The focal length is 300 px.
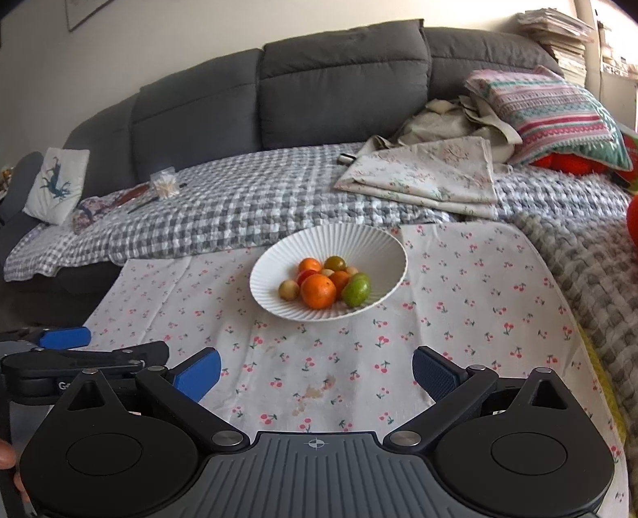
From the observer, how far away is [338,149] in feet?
2.870

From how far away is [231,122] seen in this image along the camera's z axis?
0.973 metres

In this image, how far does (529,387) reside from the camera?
0.216 feet

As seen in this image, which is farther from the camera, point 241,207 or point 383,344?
point 241,207

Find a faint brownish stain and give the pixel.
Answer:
(317, 390)

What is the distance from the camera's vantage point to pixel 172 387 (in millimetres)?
73

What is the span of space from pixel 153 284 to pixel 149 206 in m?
0.311

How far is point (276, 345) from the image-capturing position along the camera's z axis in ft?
1.186

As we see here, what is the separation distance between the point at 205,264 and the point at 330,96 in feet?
2.201

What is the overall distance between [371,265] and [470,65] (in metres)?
0.865

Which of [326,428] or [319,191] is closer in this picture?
[326,428]

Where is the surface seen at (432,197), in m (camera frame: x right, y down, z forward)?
(0.202, -0.112, 0.511)

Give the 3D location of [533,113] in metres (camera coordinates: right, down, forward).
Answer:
(0.473, -0.332, 0.490)

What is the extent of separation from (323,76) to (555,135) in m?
0.716

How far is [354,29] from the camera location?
33.25 inches

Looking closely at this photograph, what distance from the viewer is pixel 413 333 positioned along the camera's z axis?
0.335 m

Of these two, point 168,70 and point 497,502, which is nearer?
point 497,502

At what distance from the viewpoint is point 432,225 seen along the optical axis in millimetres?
474
